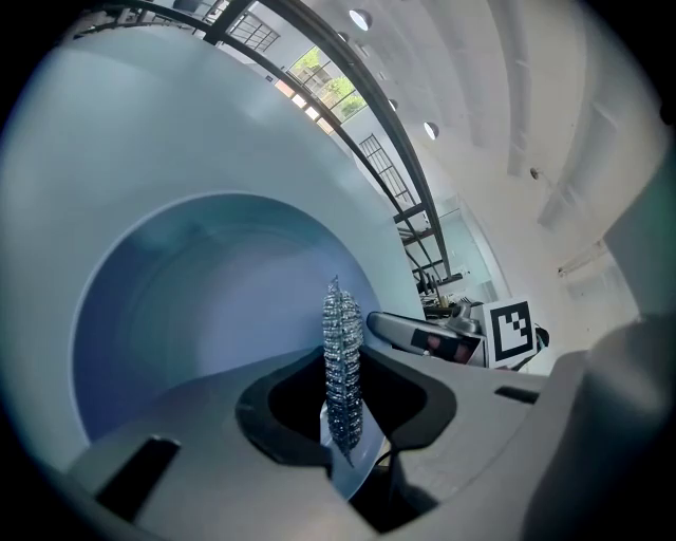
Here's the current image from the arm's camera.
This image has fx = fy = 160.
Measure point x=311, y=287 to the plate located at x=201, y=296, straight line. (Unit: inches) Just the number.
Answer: 3.9
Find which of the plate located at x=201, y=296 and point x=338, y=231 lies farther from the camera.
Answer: point x=338, y=231
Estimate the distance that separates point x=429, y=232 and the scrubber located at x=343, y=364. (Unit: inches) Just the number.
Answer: 185.4
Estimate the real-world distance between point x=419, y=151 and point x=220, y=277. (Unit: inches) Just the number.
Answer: 254.9
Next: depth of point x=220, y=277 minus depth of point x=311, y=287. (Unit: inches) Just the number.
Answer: -2.7
